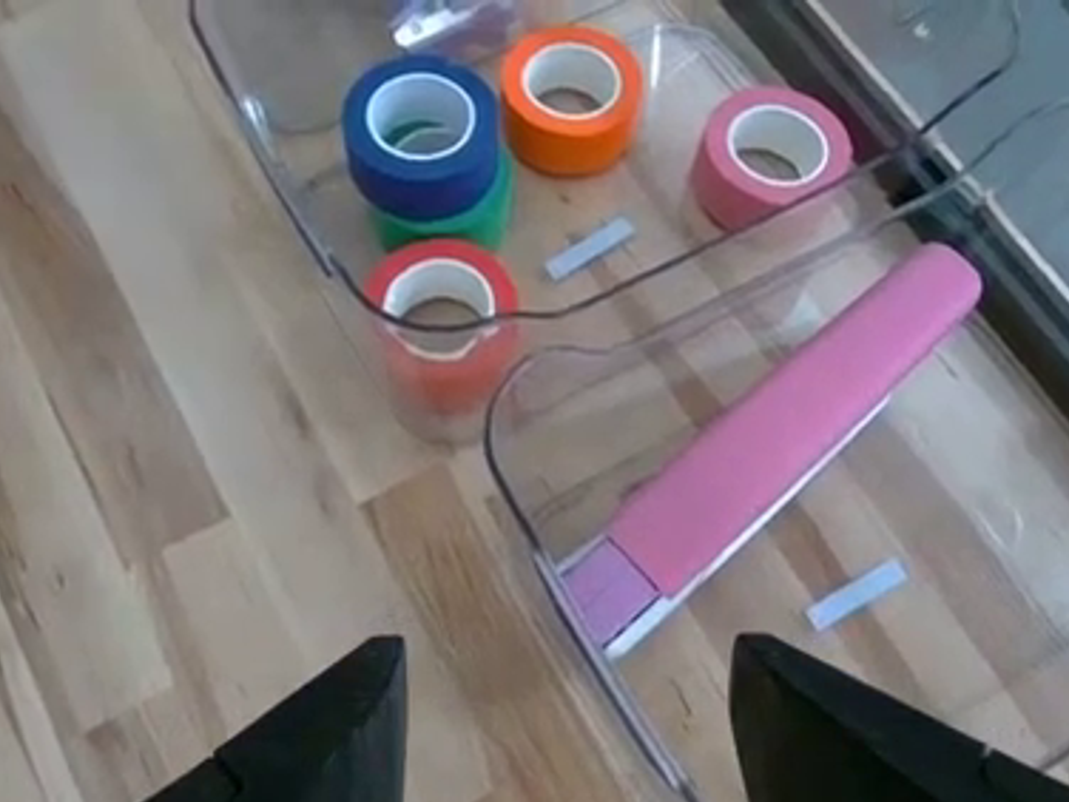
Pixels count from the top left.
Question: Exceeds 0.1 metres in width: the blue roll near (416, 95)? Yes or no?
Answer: no

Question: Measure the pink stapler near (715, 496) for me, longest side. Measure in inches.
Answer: 6.8 inches

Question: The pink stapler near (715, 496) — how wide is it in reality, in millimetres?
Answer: 34 millimetres

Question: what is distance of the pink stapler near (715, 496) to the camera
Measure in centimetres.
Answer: 29.4 centimetres

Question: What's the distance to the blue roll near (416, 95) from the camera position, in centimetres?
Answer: 36.4 centimetres

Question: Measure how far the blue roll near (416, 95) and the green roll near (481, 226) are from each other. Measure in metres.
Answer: 0.056 metres

